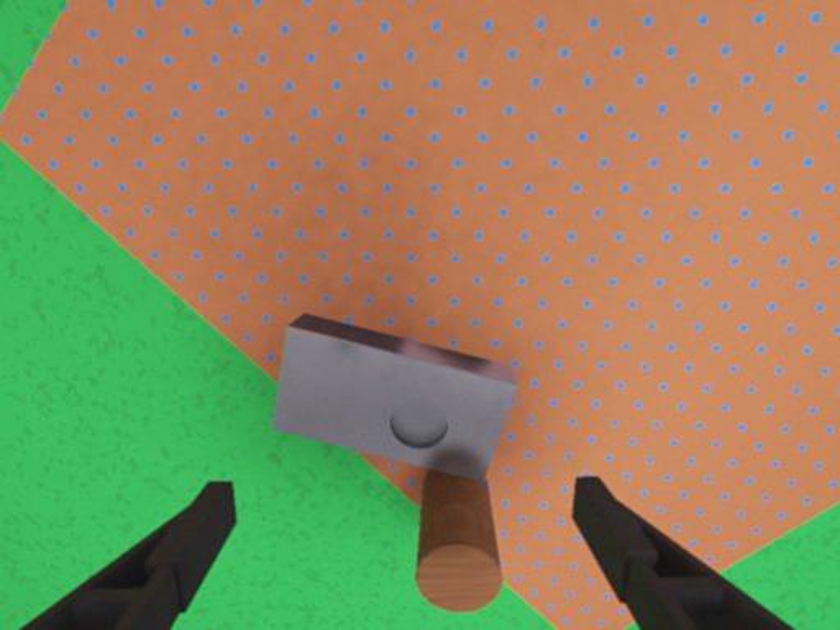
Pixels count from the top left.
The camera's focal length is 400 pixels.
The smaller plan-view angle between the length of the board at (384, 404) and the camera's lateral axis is 14 degrees.
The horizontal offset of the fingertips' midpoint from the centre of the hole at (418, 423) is 1.3 centimetres.
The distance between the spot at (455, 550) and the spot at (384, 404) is 5.6 centimetres.
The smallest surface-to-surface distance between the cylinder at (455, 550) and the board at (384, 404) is 0.4 centimetres.
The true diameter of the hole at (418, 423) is 2.3 centimetres.
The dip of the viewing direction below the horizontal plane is 74 degrees.
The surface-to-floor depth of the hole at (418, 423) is 0.4 centimetres.
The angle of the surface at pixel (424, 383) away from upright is 90 degrees.
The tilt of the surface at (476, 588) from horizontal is 0 degrees.
